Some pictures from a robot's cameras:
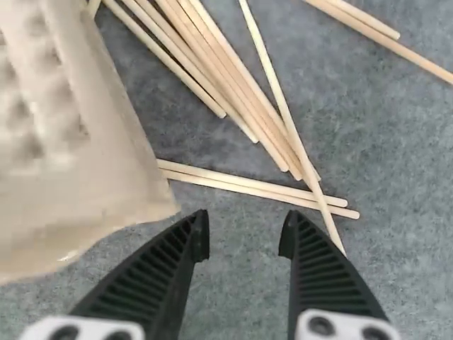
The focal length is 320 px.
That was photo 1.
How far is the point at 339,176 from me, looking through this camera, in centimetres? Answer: ~23.0 cm.
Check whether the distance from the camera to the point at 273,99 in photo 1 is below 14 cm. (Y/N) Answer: N.
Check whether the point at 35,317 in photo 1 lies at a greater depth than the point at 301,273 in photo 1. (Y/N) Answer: Y.
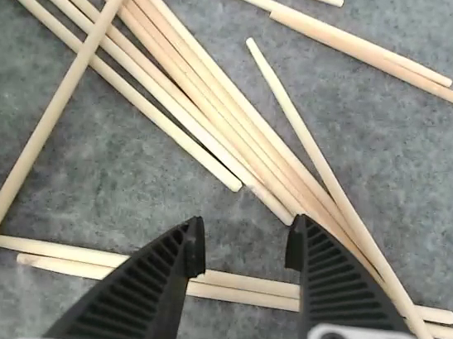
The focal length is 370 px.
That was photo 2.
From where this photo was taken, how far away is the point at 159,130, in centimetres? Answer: ~17.5 cm.
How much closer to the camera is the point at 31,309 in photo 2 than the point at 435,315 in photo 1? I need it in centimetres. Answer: 10.2 cm.
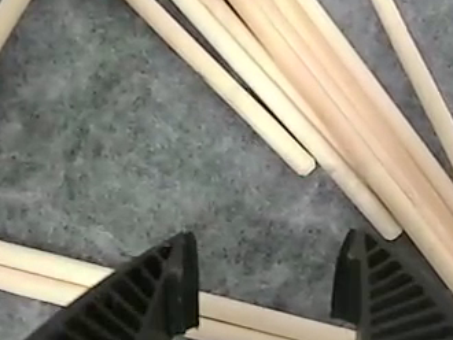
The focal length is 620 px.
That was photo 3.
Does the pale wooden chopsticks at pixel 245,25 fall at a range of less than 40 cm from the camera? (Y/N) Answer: Y.
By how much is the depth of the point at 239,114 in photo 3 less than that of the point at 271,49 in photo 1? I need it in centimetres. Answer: 5.3 cm.
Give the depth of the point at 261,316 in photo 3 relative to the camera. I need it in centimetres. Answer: ~15.5 cm.
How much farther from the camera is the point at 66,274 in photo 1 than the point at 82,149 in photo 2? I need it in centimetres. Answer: 5.1 cm.
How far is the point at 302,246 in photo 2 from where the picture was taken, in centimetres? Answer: ~11.2 cm.
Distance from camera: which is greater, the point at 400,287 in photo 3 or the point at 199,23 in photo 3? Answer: The point at 199,23 in photo 3.
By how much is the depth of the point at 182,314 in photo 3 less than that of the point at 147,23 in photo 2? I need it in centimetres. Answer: 6.9 cm.
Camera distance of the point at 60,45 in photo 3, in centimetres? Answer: ~16.6 cm.
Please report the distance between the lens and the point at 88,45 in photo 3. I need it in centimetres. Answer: ~16.7 cm.
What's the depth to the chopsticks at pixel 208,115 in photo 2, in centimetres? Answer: ~17.4 cm.
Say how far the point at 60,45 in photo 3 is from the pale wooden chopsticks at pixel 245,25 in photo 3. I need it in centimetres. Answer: ~5.0 cm.
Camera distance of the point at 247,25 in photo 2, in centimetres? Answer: ~19.9 cm.
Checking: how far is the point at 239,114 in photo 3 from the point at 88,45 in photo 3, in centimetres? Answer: ~4.5 cm.
